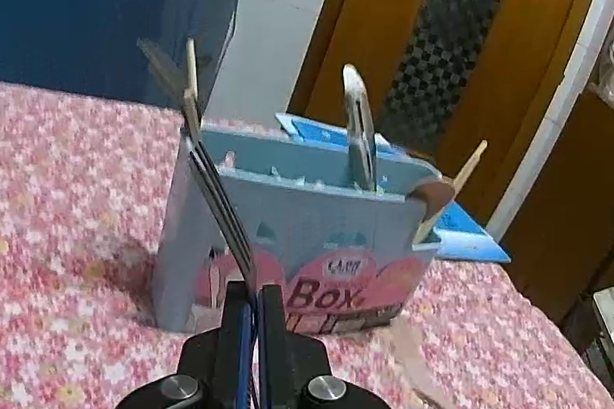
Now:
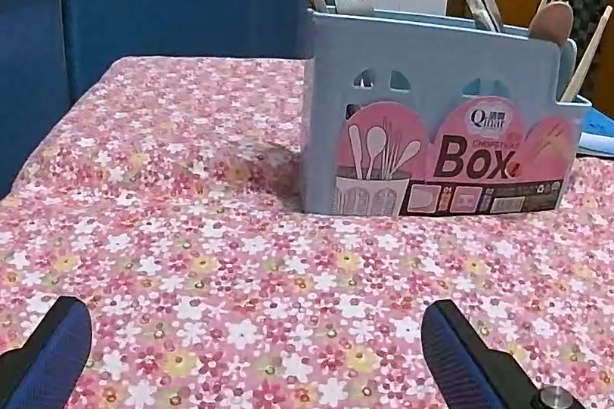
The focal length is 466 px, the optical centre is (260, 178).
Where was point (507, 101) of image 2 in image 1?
[364, 252]
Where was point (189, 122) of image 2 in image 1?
[46, 195]
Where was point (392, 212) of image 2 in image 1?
hidden
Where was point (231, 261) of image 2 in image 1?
[94, 391]
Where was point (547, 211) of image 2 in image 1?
[384, 328]
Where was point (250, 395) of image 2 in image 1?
out of view
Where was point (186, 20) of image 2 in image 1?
[51, 31]
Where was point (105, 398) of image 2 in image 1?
out of view
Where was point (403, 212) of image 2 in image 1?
hidden
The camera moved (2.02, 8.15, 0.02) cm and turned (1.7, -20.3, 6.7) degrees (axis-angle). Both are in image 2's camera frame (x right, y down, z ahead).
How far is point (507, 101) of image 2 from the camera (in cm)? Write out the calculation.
Match in image 1: (364, 252)
Lens distortion: too large to triangulate
Depth: about 23.2 cm
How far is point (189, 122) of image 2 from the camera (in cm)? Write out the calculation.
Match in image 1: (46, 195)
Lens distortion: too large to triangulate
Depth: about 37.4 cm
